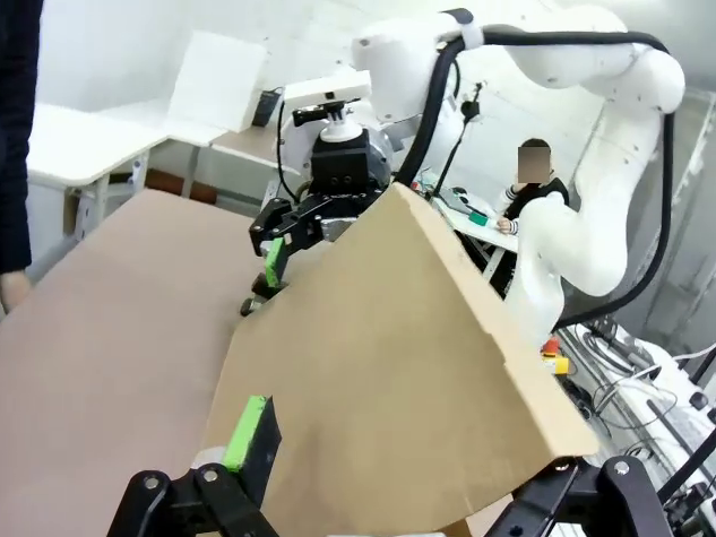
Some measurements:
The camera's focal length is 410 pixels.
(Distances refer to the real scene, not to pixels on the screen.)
how far away is the point at (328, 40) from the point at (234, 152) Answer: 158 cm
dist the point at (555, 282) to the point at (275, 243)? Answer: 57 cm
distance camera the point at (270, 215) Answer: 35 cm
In three-dimensional space, how far apart are the point at (70, 60) and the point at (270, 215)? Answer: 198 cm
Is the point at (234, 152) nearer than 300 cm to the camera or not? (Y/N) Answer: Y
Which one is deeper in the image, the point at (70, 60) or the point at (328, 40)? Answer: the point at (328, 40)
is the point at (275, 243) more distant from the lens than the point at (555, 282)
(Y/N) Answer: N
Along the viewing direction, how far away is the point at (52, 210)? Answer: 152 cm
